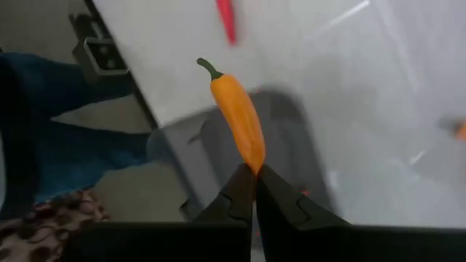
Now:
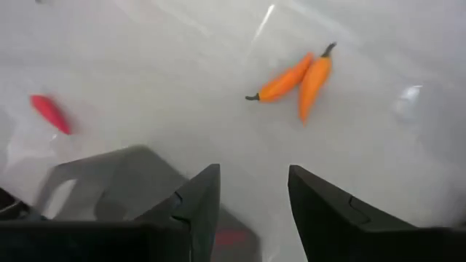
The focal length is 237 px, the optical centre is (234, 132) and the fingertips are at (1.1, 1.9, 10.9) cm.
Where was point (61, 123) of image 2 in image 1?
[231, 26]
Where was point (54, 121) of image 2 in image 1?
[227, 22]
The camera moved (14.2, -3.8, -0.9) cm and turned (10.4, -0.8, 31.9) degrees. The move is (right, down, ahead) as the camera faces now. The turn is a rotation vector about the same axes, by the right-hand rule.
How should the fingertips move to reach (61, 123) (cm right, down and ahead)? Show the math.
Match in image 1: (231, 26)
Lens distortion: small
Without the rotation = (231, 26) rotated by (-10.4, 0.8, -31.9) degrees = (193, 88)
Shift in x = 193 - 61 = 132 px
Pixels from centre = 193 - 234 = -41 px
Depth = (focal length * move right - pixels from centre * move ahead) / shift = (237 * 14.2 - (-41) * (-0.9)) / 132 = (3365.4 - 36.9) / 132 = 3328.5 / 132 = 25.2 cm
Right of the camera ~ -18.7 cm
Down from the camera ~ -1.0 cm
Offset = (right, down, depth) - fingertips = (-18.7, -1.0, 25.2) - (1.1, 1.9, 10.9) = (-19.8, -2.9, 14.3) cm
Would closing now pinch that exact spot? no
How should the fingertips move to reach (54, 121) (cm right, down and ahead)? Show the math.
Match in image 1: (227, 22)
Lens distortion: small
Without the rotation = (227, 22) rotated by (-10.4, 0.8, -31.9) degrees = (188, 87)
Shift in x = 188 - 54 = 134 px
Pixels from centre = 188 - 234 = -46 px
Depth = (focal length * move right - pixels from centre * move ahead) / shift = (237 * 14.2 - (-46) * (-0.9)) / 134 = (3365.4 - 41.4) / 134 = 3324 / 134 = 24.8 cm
Right of the camera ~ -19.1 cm
Down from the camera ~ -1.1 cm
Offset = (right, down, depth) - fingertips = (-19.1, -1.1, 24.8) - (1.1, 1.9, 10.9) = (-20.2, -3.0, 13.9) cm
Would closing now pinch that exact spot? no
